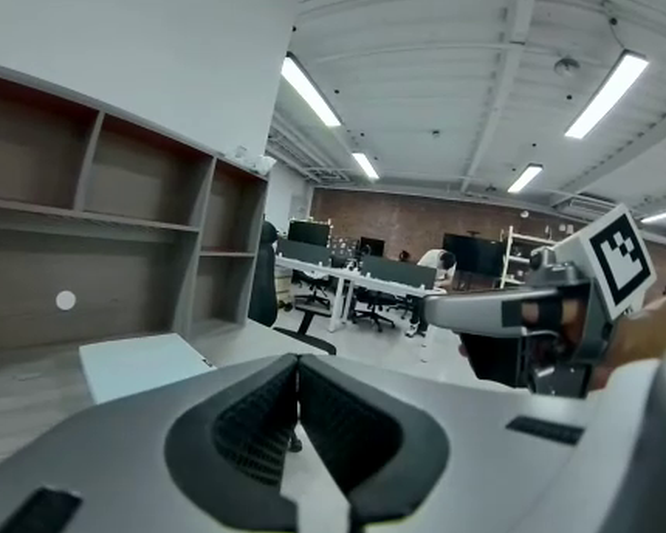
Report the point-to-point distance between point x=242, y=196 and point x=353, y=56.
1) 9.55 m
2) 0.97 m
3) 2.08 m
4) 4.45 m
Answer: 3) 2.08 m
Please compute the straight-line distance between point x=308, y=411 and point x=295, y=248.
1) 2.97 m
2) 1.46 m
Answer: 1) 2.97 m
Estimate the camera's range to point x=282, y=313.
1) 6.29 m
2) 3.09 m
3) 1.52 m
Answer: 2) 3.09 m
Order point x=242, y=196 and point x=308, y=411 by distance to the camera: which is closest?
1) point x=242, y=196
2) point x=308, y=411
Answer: 2) point x=308, y=411
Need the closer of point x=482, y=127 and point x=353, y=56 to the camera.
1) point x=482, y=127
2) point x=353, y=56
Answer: 2) point x=353, y=56
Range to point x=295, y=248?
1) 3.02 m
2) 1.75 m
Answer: 1) 3.02 m
